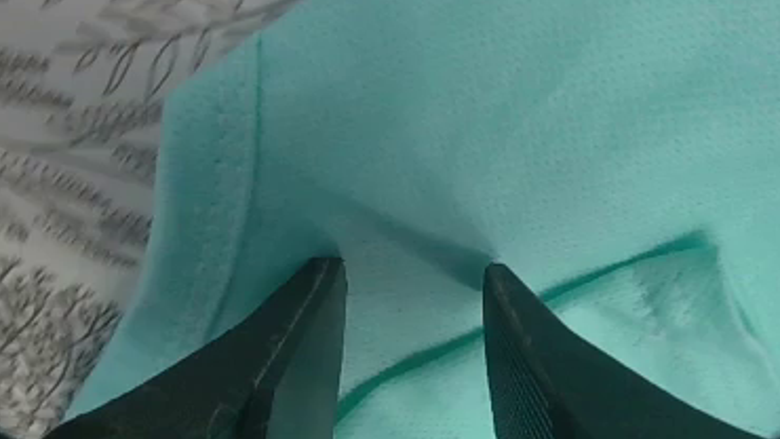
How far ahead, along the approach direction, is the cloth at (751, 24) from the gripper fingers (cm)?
approximately 2 centimeters

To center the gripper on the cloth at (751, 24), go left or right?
right

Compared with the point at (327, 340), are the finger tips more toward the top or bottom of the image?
top

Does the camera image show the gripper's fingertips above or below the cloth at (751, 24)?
below

